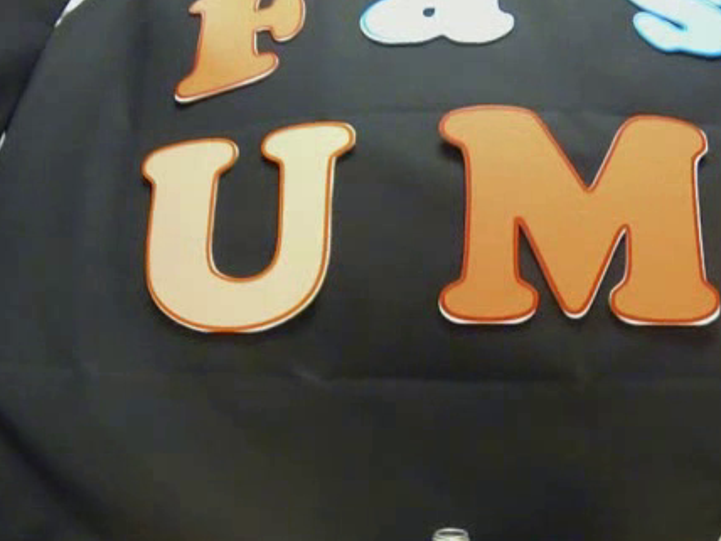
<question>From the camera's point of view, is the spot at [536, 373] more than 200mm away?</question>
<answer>yes</answer>
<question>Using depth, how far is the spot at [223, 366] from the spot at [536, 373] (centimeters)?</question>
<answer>38.9</answer>
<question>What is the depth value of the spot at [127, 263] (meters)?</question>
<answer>0.714</answer>
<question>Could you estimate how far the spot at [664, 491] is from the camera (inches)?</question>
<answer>21.7</answer>
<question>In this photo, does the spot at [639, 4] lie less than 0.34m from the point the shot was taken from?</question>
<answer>no</answer>
